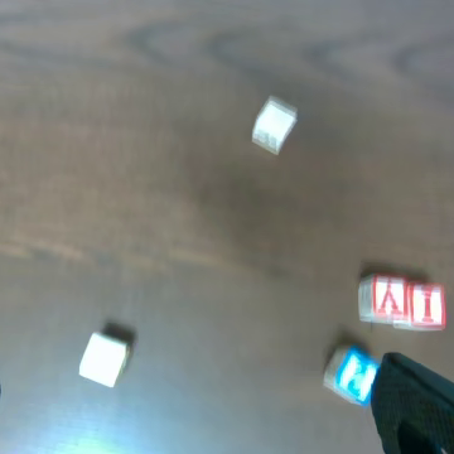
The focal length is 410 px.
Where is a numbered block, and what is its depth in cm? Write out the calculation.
Location: (351, 370)
Edges: (342, 396), (363, 353)
Size in pixels = √((363 - 342)² + (396 - 353)²) = 48 px
True size ≈ 3.9 cm
Depth = focal length · true size / size in pixels = 410 · 3.9 / 48 = 33.3 cm
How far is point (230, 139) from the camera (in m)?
0.420
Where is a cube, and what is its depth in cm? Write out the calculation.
Location: (105, 358)
Edges: (95, 381), (112, 338)
Size in pixels = √((112 - 95)² + (381 - 338)²) = 46 px
True size ≈ 3.7 cm
Depth = focal length · true size / size in pixels = 410 · 3.7 / 46 = 33.0 cm
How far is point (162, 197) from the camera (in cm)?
40.3
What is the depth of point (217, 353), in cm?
36.1
